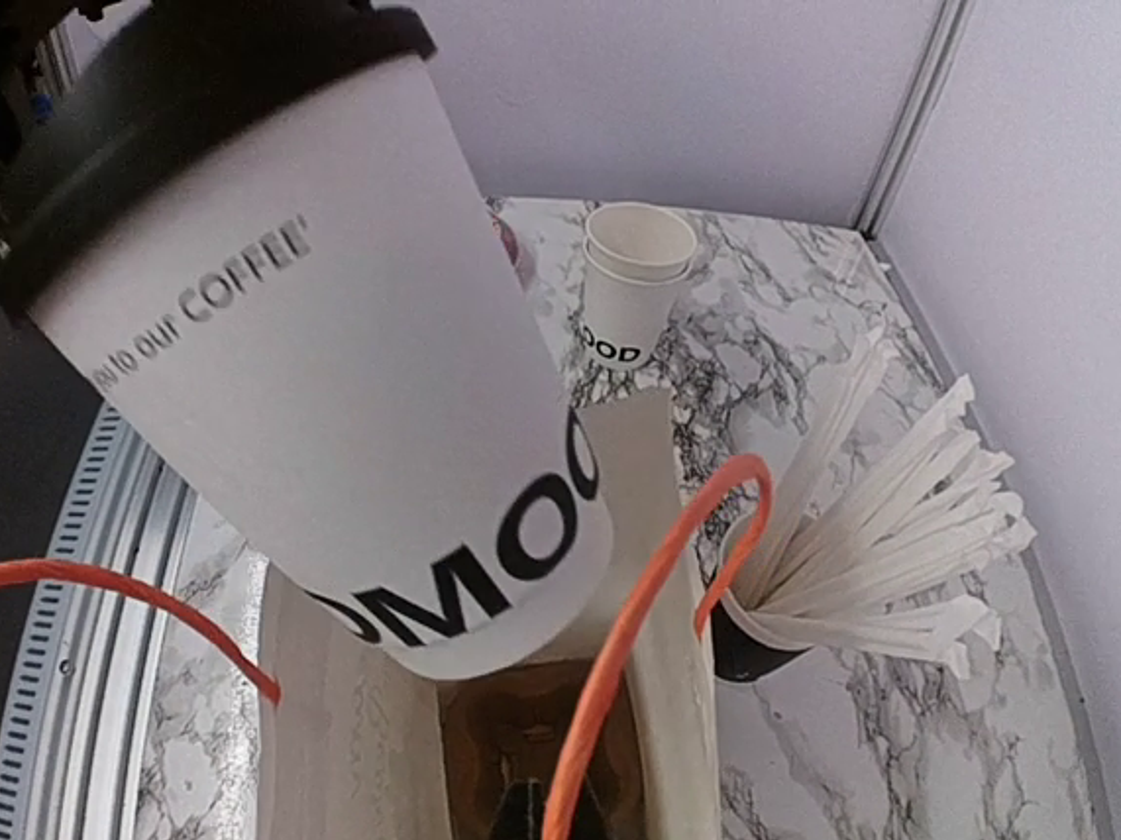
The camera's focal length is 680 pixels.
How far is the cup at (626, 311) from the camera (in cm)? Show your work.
Actual size: about 7.1 cm
Edge pixels: (584, 299), (667, 324)
Size in pixels = sqrt((667 - 584)^2 + (324 - 299)^2) = 87 px
Distance from the camera = focal length * actual size / size in pixels = 680 * 7.1 / 87 = 55.5 cm
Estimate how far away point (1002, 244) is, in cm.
56.3
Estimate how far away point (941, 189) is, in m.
0.658
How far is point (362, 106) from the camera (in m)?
0.080
